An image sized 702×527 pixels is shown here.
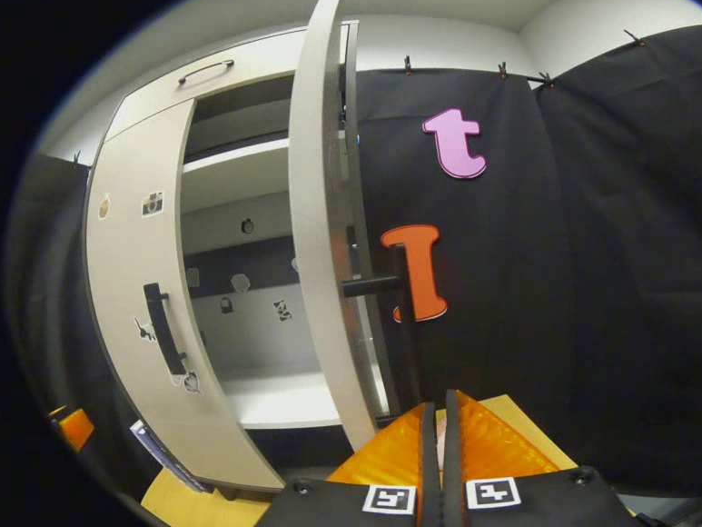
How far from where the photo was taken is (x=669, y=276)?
171 millimetres

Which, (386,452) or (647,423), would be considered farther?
(647,423)

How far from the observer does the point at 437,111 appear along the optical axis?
1.043 feet

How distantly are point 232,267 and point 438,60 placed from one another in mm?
421

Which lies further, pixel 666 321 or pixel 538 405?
pixel 538 405

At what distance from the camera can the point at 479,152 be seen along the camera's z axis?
0.316 metres

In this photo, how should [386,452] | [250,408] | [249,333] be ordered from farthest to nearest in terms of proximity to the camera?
1. [249,333]
2. [250,408]
3. [386,452]

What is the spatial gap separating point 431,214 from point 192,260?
10.39 inches

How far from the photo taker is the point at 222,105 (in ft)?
0.577

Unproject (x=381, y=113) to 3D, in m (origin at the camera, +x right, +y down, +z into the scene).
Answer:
(0.025, -0.214, 0.322)

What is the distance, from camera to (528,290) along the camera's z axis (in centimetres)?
31.5

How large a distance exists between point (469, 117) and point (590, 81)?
7.67 inches

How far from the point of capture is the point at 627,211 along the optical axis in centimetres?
22.2

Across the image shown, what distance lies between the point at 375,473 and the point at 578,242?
397 mm

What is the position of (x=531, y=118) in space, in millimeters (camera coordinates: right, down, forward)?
(236, -245, 308)

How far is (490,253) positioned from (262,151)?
285 millimetres

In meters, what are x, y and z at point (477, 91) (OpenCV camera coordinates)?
(0.153, -0.281, 0.315)

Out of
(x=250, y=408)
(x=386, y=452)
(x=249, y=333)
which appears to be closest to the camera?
(x=386, y=452)

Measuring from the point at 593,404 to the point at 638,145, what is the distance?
426 millimetres

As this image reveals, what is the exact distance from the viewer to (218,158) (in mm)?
142

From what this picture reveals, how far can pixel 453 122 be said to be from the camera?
1.033 ft

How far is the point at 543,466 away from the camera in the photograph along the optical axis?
0.164ft
